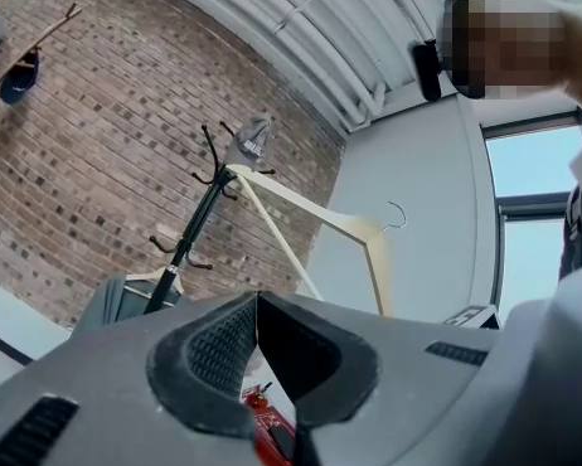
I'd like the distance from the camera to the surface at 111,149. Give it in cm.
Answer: 60.4
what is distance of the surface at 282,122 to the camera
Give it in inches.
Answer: 49.0
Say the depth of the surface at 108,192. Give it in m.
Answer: 0.633
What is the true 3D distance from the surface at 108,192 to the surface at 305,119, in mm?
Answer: 1459
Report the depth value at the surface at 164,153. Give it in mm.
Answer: 778
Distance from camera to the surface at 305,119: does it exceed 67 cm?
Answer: yep
